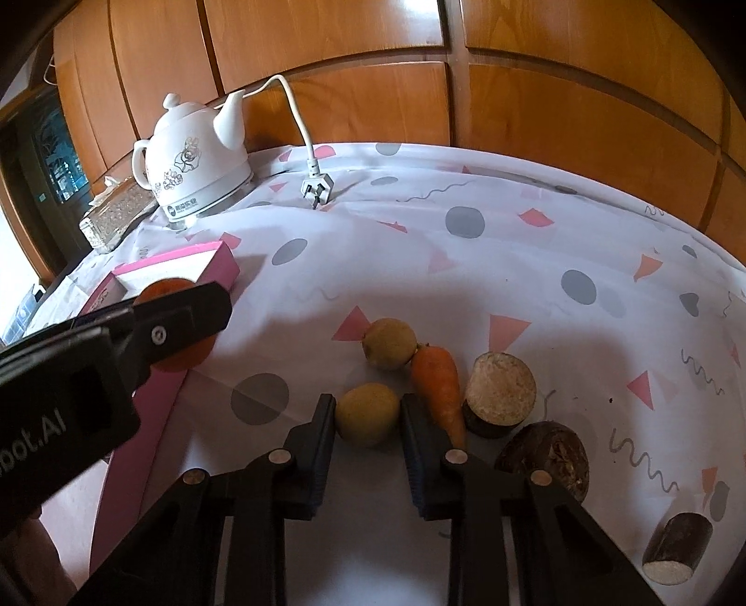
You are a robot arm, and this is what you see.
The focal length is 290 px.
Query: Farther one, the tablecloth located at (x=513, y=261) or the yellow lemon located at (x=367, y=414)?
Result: the tablecloth
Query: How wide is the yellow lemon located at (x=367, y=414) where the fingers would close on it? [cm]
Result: 2.4 cm
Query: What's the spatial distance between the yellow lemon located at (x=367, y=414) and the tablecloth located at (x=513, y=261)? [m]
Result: 0.150 m
